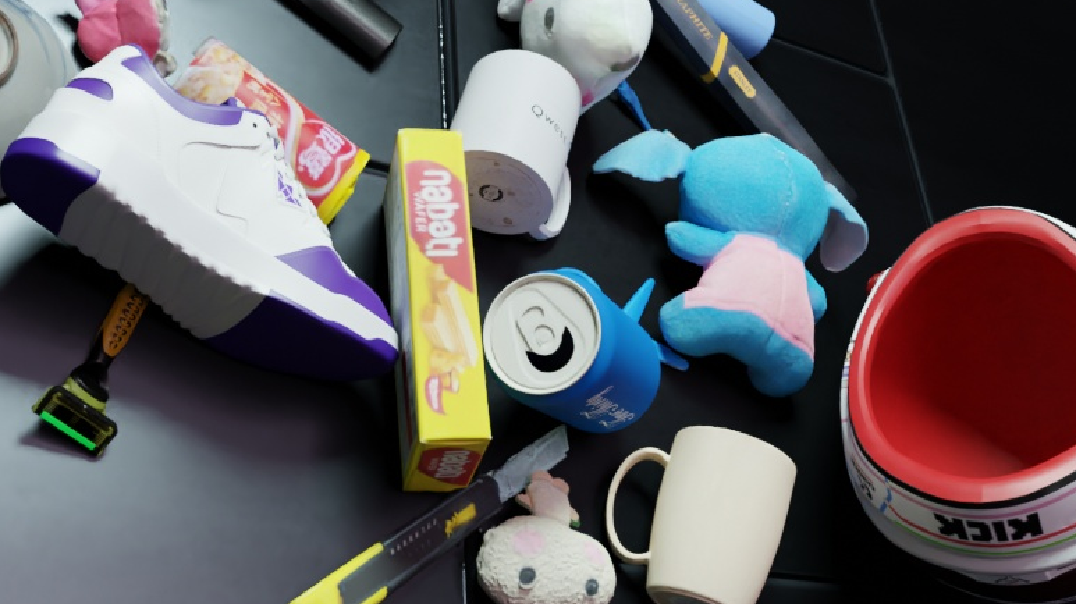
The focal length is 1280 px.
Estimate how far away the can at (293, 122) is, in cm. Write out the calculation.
Opposite edges: (193, 54), (351, 196)
Real size ≈ 12.9 cm
Size in the image = √((351 - 193)² + (196 - 54)²) = 212 px
Distance = focal length · real size / size in the image = 1280 · 12.9 / 212 = 77.9 cm
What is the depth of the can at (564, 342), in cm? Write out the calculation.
Opposite edges: (483, 353), (667, 353)
Real size ≈ 11.1 cm
Size in the image = 667 - 483 = 184 px
Distance = focal length · real size / size in the image = 1280 · 11.1 / 184 = 77.2 cm
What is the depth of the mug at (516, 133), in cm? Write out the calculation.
Opposite edges: (516, 49), (516, 235)
Real size ≈ 12.9 cm
Size in the image = 235 - 49 = 186 px
Distance = focal length · real size / size in the image = 1280 · 12.9 / 186 = 88.8 cm
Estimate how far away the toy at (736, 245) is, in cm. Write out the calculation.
Opposite edges: (602, 155), (797, 391)
Real size ≈ 22.7 cm
Size in the image = √((797 - 602)² + (391 - 155)²) = 306 px
Distance = focal length · real size / size in the image = 1280 · 22.7 / 306 = 95.0 cm
